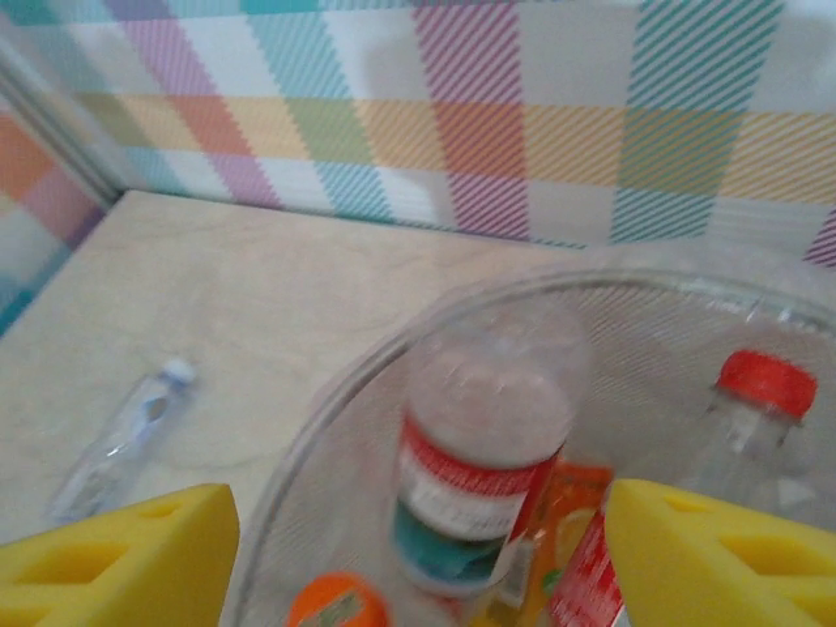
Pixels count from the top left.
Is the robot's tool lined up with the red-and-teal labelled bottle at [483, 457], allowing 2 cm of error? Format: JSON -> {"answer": false}
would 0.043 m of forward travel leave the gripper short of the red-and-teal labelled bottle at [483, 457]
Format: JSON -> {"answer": true}
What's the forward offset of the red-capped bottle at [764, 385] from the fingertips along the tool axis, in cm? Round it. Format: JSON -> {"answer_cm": 9}
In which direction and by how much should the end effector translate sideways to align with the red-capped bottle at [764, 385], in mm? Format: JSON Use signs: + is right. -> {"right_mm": 127}
